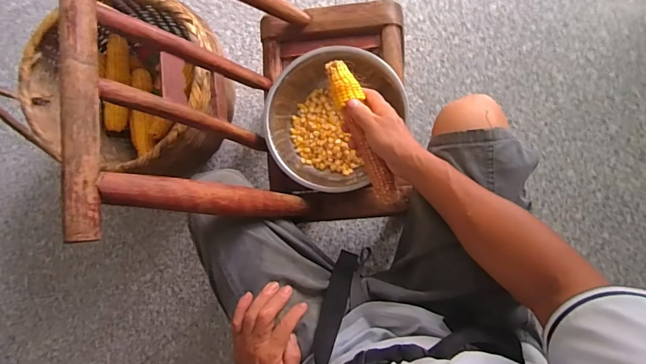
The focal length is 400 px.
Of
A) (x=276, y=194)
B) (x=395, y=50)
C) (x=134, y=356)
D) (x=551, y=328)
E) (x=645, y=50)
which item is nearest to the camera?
(x=551, y=328)

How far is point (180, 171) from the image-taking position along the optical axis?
31.16 inches

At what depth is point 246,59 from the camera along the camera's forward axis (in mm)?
1043

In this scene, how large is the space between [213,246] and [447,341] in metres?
0.32

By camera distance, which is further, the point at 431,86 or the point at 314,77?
the point at 431,86

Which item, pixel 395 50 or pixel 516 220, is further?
pixel 395 50

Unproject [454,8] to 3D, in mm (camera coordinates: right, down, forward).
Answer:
(316, -417, 964)

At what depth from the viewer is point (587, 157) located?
891 mm

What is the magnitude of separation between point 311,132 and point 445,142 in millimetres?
253

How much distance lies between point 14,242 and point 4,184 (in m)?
0.16

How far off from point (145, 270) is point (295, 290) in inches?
25.33

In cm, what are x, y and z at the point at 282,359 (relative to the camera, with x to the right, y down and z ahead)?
(-5.3, 23.0, 52.1)

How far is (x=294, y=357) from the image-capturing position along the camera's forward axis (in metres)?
0.53

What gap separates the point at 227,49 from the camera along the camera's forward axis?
105.2 cm

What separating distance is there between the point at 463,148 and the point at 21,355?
1216mm

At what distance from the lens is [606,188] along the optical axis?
884mm

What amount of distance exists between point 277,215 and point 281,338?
168 millimetres

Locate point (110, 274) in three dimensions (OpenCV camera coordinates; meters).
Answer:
(-0.554, 0.241, 1.046)

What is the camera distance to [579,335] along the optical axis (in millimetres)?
314

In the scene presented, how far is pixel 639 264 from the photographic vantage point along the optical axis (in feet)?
2.85

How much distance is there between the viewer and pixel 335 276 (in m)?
0.60

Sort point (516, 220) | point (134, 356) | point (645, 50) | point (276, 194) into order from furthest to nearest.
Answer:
point (134, 356) > point (645, 50) > point (276, 194) > point (516, 220)

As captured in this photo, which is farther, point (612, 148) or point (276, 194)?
point (612, 148)
